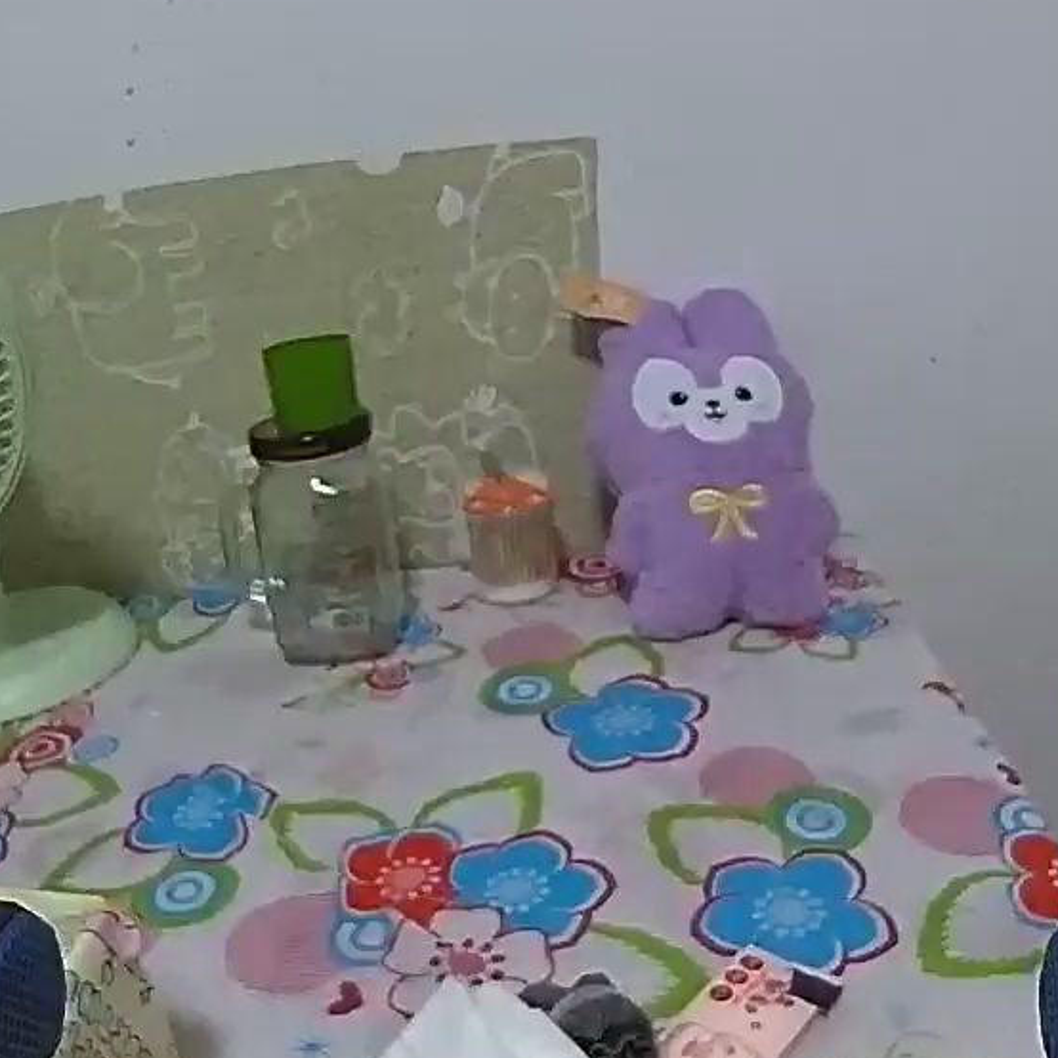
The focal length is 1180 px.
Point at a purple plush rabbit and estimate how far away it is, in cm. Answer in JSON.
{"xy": [724, 522], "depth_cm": 66.6}
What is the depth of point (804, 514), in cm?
68.0
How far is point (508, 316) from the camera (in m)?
0.76
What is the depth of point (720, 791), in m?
0.54
